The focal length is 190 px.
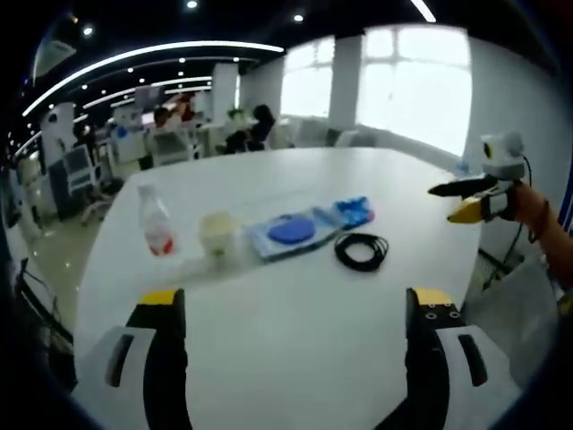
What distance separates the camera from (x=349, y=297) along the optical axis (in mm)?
277

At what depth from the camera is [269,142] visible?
297.5 centimetres

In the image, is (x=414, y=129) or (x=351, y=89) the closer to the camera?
(x=414, y=129)

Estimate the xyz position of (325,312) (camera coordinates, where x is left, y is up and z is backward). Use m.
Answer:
(-0.047, -0.153, -0.253)

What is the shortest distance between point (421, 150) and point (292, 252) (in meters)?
2.40

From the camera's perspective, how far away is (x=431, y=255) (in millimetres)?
368

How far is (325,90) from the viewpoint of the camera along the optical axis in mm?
3002

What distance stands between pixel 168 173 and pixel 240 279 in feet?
2.37

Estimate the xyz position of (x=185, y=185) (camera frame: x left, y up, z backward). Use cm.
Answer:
(39.9, 8.8, -61.7)

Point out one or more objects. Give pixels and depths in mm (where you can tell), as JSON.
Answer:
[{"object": "floor", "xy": [54, 260]}, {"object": "large white worktop", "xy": [295, 358], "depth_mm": 186}]

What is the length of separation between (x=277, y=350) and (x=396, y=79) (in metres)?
2.95

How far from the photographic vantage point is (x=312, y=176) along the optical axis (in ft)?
2.55

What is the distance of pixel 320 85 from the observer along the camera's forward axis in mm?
3068

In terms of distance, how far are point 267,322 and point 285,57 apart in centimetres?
508.8

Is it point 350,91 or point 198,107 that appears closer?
point 350,91

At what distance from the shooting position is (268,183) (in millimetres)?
675

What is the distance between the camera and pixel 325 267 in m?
0.34

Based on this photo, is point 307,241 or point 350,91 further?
point 350,91
